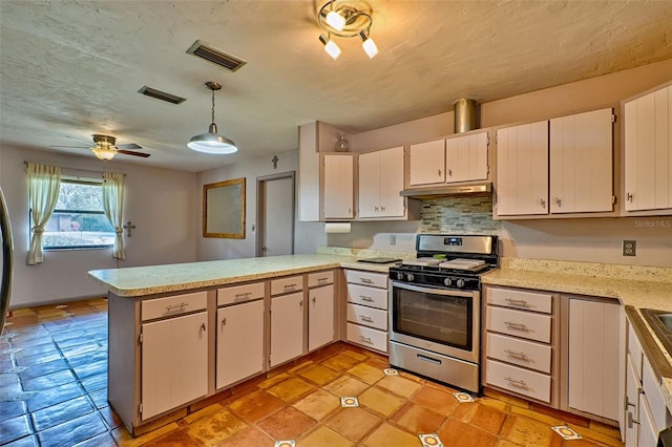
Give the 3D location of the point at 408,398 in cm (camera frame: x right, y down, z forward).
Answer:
(55, 131, 237)

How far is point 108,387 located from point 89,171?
4.43 m

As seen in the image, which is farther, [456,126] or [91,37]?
[456,126]

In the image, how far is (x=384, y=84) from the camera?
262cm

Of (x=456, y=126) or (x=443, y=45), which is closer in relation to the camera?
(x=443, y=45)

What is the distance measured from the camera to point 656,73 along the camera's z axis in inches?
88.5

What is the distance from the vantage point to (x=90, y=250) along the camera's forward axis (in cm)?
536

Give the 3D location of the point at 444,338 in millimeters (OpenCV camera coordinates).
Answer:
(875, 926, 2555)

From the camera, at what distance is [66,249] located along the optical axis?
5.12 metres

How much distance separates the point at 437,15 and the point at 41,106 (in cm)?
367

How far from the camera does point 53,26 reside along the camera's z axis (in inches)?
73.7

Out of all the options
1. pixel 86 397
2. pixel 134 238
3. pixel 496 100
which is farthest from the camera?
pixel 134 238

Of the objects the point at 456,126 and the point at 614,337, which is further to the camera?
the point at 456,126

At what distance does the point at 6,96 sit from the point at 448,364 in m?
4.48

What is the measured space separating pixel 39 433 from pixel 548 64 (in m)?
4.17

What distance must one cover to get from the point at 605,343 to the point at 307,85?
109 inches

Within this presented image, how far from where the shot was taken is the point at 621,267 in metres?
2.34

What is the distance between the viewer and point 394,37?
1974 millimetres

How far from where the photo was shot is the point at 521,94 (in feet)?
9.12

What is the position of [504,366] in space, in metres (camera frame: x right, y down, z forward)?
(1.23, 1.04, 2.31)

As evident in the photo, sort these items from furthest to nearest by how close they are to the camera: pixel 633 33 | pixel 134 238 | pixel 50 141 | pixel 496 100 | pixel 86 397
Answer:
pixel 134 238, pixel 50 141, pixel 496 100, pixel 86 397, pixel 633 33

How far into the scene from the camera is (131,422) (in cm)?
192

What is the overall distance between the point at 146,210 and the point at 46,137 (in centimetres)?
211
